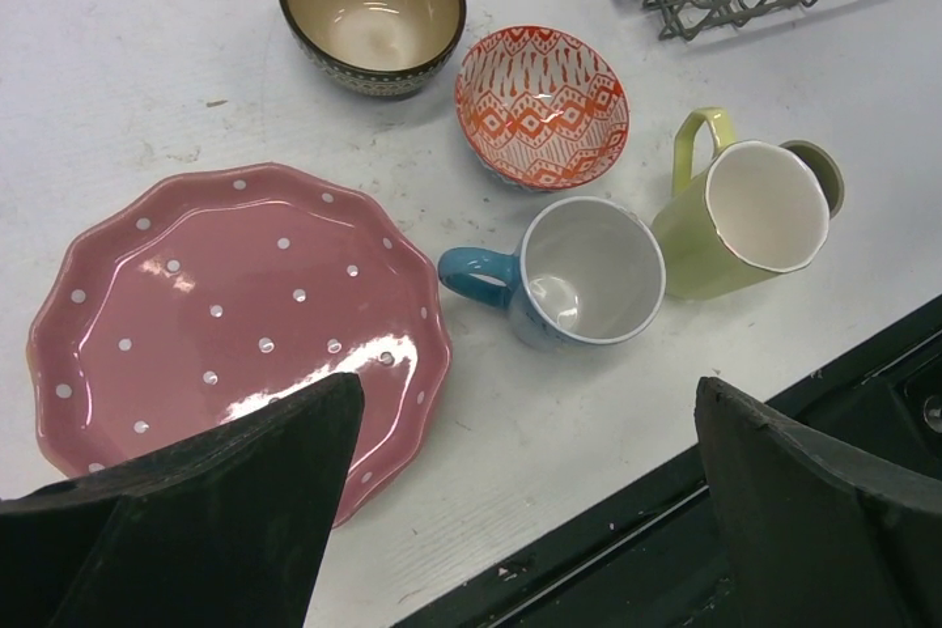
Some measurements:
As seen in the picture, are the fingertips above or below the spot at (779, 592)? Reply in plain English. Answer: The fingertips appear above the spot at (779, 592) in the picture.
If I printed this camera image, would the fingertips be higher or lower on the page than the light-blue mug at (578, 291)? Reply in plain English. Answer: The fingertips are lower in the camera image.
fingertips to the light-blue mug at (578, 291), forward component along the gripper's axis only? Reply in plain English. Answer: 7.2in or so.
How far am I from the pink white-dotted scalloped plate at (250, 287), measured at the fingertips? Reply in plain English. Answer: Approximately 8.6in.
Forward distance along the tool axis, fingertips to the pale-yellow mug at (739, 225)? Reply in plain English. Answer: 7.9in ahead.
